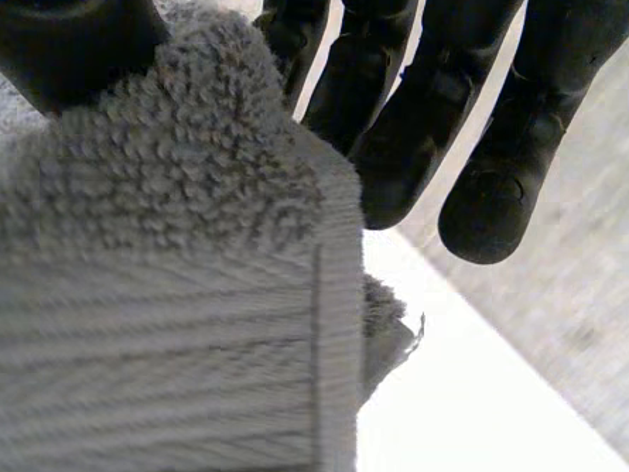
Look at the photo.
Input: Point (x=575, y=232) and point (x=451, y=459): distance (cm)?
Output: 31 centimeters
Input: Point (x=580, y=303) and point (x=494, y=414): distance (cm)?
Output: 18 centimeters
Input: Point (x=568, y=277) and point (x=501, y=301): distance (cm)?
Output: 8 centimeters
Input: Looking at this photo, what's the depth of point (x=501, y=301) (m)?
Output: 0.66 meters
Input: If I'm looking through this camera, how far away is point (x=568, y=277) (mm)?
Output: 615 millimeters
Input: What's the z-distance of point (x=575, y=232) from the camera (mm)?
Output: 610 millimeters
